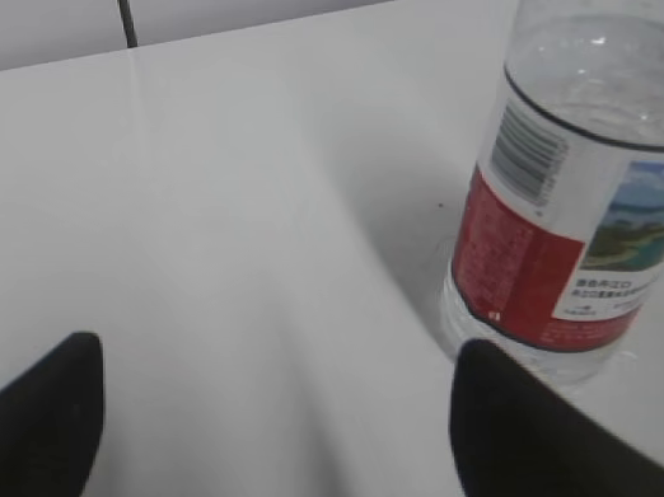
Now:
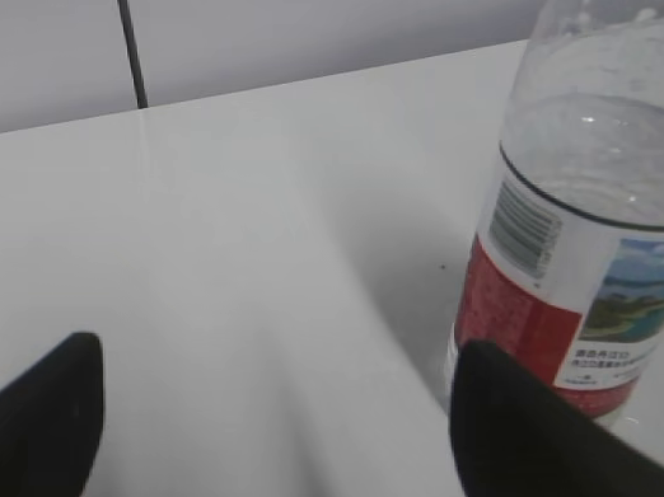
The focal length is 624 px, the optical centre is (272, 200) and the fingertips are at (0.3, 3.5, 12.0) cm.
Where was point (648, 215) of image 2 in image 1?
[659, 135]
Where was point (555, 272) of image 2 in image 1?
[558, 199]
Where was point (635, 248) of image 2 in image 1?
[644, 171]
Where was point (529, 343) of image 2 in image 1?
[529, 274]
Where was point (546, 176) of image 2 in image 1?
[553, 98]
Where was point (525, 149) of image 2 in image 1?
[532, 71]
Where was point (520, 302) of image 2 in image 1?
[521, 231]
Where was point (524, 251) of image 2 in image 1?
[527, 177]
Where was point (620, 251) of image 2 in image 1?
[628, 174]
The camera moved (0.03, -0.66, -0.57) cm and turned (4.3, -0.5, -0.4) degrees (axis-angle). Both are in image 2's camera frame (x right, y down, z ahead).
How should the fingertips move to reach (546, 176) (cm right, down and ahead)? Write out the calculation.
Same point in image 1: (553, 98)
Lens distortion: small, but the shift is too small to rely on once the turn is undone
Estimated depth ≈ 16.5 cm
Right of the camera = (x − centre x) × depth ÷ focal length = (546 − 272) × 16.5 ÷ 624 = 7.2 cm
Down from the camera = (y − centre y) × depth ÷ focal length = (176 − 200) × 16.5 ÷ 624 = -0.6 cm
Offset = (right, down, depth) − fingertips = (7.2, -0.6, 16.5) − (0.3, 3.5, 12.0) = (6.9, -4.1, 4.5) cm
Between the fingers? no
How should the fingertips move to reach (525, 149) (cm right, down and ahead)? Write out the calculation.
Same point in image 1: (532, 71)
Lens distortion: small
With the camera's turn undone = (532, 71) rotated by (-4.3, 0.5, 0.4) degrees = (536, 121)
Shift in y = 121 − 149 = -28 px
Pixels from centre = 121 − 200 = -79 px
Depth = (focal length × move down − pixels from centre × move ahead) ÷ shift = (624 × (-0.66) − (-79) × (-0.57)) ÷ (-28) = (-411.84 − 45.03) ÷ (-28) = -456.87 ÷ (-28) = 16.3 cm
Right of the camera = (x − centre x) × depth ÷ focal length = (525 − 272) × 16.3 ÷ 624 = 6.6 cm
Down from the camera = (y − centre y) × depth ÷ focal length = (149 − 200) × 16.3 ÷ 624 = -1.3 cm
Offset = (right, down, depth) − fingertips = (6.6, -1.3, 16.3) − (0.3, 3.5, 12.0) = (6.3, -4.8, 4.3) cm
Between the fingers? no
